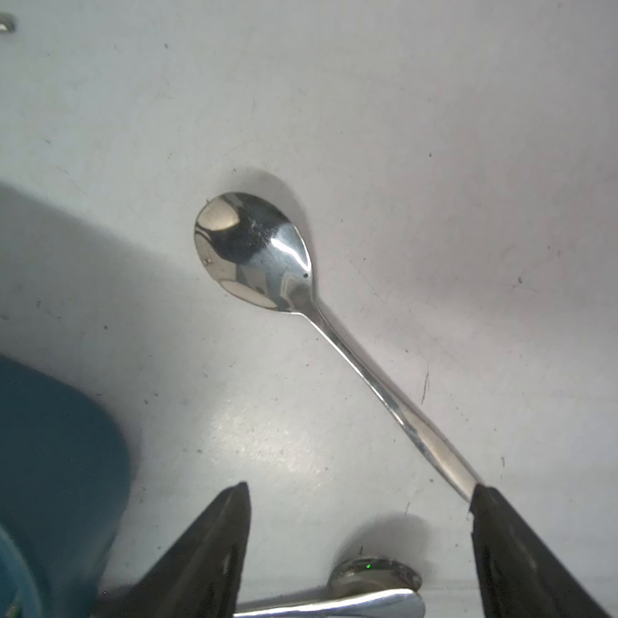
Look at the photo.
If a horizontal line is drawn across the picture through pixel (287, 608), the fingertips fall above it.
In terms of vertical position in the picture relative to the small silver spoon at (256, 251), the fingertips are further down.
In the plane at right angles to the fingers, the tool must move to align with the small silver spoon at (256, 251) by 41 mm left and 47 mm up.
